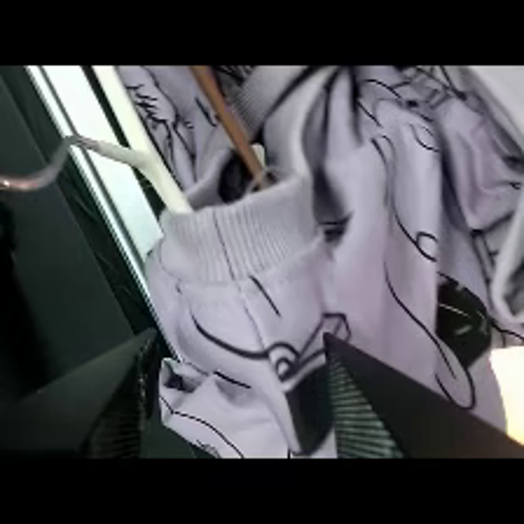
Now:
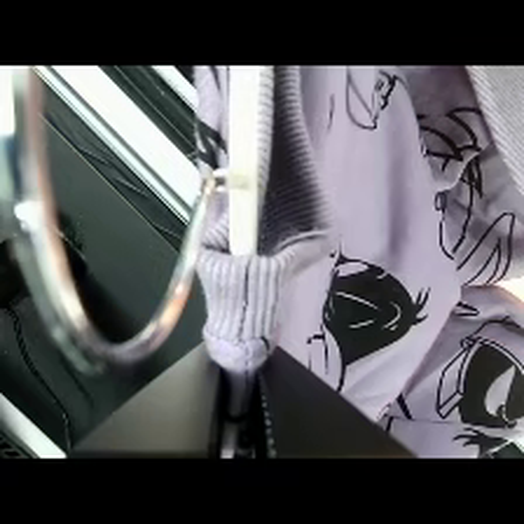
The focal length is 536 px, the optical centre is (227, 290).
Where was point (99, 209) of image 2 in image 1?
[45, 216]
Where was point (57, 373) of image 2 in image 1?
out of view
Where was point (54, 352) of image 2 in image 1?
out of view
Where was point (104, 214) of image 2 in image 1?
[48, 222]
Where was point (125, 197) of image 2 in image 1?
[75, 215]
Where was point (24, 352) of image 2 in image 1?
out of view
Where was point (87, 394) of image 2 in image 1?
out of view
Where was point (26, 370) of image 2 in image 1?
out of view
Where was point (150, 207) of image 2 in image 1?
[97, 233]
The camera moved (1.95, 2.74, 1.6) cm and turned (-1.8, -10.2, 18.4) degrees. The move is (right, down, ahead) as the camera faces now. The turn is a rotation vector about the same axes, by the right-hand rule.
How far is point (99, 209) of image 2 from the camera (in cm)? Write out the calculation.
Same point in image 1: (45, 216)
Lens distortion: small
Corrected for the turn = (45, 216) rotated by (1.8, 10.2, -18.4) degrees = (129, 247)
Disparity in y = 247 - 209 = 38 px
Pixels from centre = 247 - 290 = -43 px
Depth = (focal length × move down - pixels from centre × move ahead) / disparity = (536 × 2.74 - (-43) × 1.6) / 38 = (1468.64 - (-68.8)) / 38 = 1537.44 / 38 = 40.5 cm
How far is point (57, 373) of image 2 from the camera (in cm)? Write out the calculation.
Same point in image 1: out of view, so can't triangulate
Estimated depth ≈ 48.9 cm
